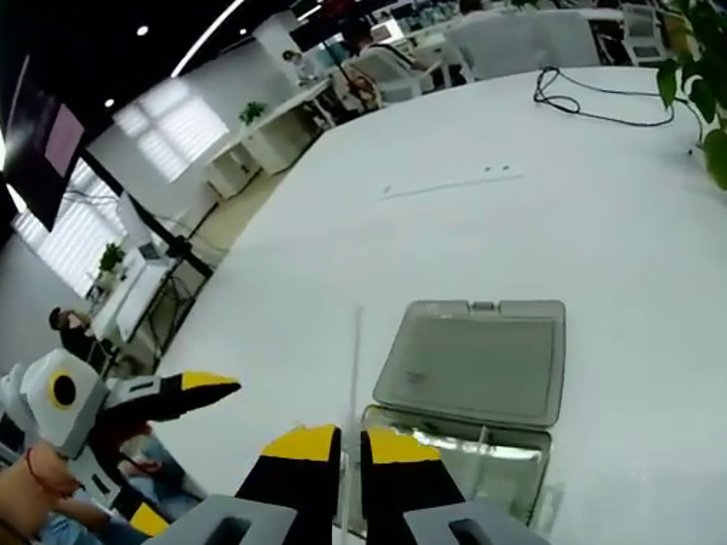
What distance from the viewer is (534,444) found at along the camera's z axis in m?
0.188

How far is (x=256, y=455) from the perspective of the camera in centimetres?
31.3

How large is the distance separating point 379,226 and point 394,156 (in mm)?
253

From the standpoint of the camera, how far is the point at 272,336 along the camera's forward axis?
45.0 centimetres

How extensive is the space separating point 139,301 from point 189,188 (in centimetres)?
458.6

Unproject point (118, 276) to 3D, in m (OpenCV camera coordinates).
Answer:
(-2.332, -0.005, 2.193)

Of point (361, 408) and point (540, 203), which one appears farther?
point (540, 203)

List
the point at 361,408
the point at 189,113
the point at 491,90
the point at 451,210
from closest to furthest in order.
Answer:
1. the point at 361,408
2. the point at 451,210
3. the point at 491,90
4. the point at 189,113

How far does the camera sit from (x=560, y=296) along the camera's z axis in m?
0.263

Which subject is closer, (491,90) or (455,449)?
(455,449)

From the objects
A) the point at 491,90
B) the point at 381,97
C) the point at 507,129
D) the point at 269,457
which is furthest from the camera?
the point at 381,97

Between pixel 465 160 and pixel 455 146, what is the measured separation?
7.5cm

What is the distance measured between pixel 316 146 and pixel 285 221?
494mm

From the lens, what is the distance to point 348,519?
192 mm

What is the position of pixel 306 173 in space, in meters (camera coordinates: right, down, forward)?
(-0.171, -0.307, 0.889)

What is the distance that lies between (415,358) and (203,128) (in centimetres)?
579.8

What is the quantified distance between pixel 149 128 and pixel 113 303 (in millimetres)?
3815

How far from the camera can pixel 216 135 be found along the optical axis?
184.15 inches

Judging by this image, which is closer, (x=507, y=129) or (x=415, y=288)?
(x=415, y=288)

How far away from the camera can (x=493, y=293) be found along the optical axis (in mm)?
310

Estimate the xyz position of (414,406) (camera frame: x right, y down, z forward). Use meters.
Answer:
(0.044, 0.114, 0.237)

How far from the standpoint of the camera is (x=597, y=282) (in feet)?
0.810

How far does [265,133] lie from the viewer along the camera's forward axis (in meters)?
3.451
